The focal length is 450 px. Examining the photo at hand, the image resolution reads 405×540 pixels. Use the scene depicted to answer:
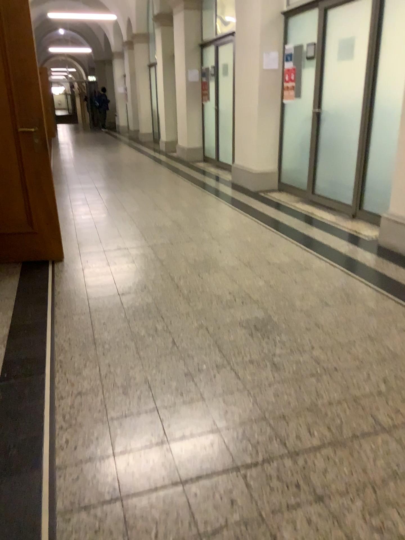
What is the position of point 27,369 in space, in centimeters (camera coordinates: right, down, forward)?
(-84, 50, 215)

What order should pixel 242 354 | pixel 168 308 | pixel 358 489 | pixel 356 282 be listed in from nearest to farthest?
pixel 358 489, pixel 242 354, pixel 168 308, pixel 356 282

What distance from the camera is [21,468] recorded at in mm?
1568

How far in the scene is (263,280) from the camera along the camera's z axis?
10.5 feet

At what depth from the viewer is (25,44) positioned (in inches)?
122

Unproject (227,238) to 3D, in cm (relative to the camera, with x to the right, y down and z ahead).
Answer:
(24, -24, 418)

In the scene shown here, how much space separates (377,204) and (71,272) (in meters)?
3.07

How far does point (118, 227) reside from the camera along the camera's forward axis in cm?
450

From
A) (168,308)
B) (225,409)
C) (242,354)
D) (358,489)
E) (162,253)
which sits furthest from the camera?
(162,253)

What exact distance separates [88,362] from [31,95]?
2052mm

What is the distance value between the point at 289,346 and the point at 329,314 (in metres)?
0.47

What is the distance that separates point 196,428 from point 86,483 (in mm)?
450

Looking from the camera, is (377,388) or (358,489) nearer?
(358,489)

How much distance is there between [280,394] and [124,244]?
7.92 feet

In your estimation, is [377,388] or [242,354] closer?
[377,388]

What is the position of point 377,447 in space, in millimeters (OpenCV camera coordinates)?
(647, 674, 1645)

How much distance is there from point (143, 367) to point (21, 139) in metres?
2.08

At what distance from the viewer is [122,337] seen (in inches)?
95.8

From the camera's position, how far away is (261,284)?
312cm

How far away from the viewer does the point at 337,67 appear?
4883 mm

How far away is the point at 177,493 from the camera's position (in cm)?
145

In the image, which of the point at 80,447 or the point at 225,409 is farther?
the point at 225,409

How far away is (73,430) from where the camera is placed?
1744 millimetres
